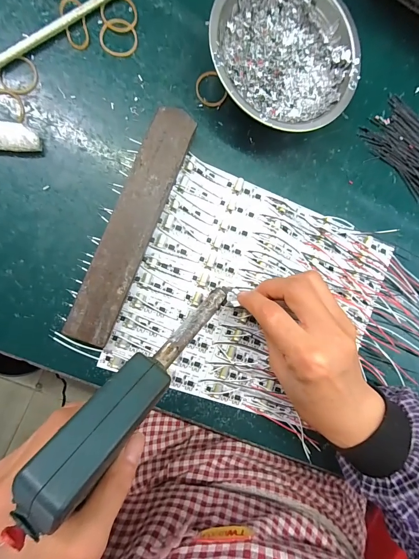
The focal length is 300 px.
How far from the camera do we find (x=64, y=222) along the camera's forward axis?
0.243 metres

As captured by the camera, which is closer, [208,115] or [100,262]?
[100,262]

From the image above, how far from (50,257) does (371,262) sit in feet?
0.957

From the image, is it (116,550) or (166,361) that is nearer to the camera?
(166,361)

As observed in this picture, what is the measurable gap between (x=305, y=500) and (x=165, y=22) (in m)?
0.499

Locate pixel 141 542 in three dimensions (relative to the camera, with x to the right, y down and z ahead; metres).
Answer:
(-0.052, 0.202, 0.227)

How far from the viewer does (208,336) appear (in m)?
0.267

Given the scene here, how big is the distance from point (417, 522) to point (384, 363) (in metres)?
0.126

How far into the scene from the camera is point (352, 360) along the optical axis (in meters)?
0.203

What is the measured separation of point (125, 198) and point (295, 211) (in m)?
0.152

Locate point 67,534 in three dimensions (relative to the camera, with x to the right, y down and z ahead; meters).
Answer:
(-0.076, 0.137, 0.158)

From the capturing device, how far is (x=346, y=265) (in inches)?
11.34

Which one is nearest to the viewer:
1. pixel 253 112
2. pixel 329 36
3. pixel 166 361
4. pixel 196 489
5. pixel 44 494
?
pixel 44 494

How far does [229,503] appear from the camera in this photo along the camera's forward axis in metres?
0.273

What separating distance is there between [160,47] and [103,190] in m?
0.132

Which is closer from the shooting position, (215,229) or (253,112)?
(253,112)

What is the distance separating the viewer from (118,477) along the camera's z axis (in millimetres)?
179

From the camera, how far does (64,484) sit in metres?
0.127

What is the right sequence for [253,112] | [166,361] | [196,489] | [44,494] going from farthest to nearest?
1. [196,489]
2. [253,112]
3. [166,361]
4. [44,494]

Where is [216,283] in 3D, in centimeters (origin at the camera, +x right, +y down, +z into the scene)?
(0.6, 0.4, 26.8)

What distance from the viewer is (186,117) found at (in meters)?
0.242

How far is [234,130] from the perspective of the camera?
0.880ft

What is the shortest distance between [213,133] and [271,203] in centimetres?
8.1
